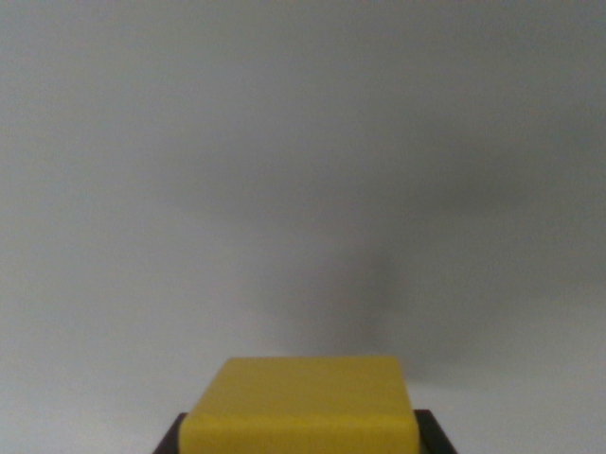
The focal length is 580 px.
From this vantage point, how far off is pixel <534, 250> (m)? 0.189 metres
Pixel <388, 259> from pixel <507, 78>, distance (m)? 0.069 metres
Let me know whether pixel <388, 259> is farther from the camera than 0.1 metres. Answer yes or no. Yes
Can you tell how far pixel <476, 292> is from the camera (m)? 0.192 metres
What's the distance from my viewpoint to pixel <151, 182> (m)? 0.198 metres
Estimate how far from the lens pixel <288, 317> is. Answer in m. 0.197 metres
what depth is pixel <507, 78> at
Answer in m. 0.186 metres
In three-dimensional space, how far apart are pixel <175, 153> and pixel <476, 292> (m)? 0.111 metres
